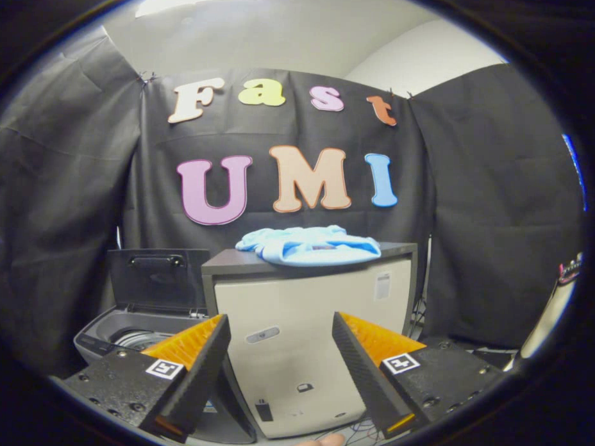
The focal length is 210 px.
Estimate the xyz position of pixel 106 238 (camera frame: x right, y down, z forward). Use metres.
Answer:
(-0.684, 0.057, 0.522)

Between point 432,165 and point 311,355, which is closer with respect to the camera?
point 311,355

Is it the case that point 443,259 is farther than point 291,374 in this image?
Yes

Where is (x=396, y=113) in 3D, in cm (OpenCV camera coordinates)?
(62.8, -78.3, 103.6)

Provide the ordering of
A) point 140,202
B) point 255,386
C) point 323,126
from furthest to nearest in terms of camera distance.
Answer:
point 323,126 > point 140,202 > point 255,386

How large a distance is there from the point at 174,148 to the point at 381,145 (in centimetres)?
97.3

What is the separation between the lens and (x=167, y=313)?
497 millimetres

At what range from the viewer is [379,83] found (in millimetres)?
1088

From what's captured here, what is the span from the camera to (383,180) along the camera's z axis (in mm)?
934

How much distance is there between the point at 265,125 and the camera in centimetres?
79.7

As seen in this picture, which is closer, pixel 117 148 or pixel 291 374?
pixel 291 374

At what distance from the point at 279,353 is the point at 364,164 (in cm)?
91.0

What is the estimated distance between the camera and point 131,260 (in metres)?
0.47

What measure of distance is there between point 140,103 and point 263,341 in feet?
3.88

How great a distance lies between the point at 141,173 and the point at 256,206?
521 mm

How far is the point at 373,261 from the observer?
1.082 feet

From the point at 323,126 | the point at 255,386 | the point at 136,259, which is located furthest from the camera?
the point at 323,126

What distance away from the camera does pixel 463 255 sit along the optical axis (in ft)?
2.82

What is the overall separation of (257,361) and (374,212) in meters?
0.83

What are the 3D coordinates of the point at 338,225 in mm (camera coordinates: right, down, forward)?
(173, 10, 867)

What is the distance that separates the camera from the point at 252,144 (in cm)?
77.8

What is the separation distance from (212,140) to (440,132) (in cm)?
126.5

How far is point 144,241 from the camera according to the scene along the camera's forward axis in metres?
0.67
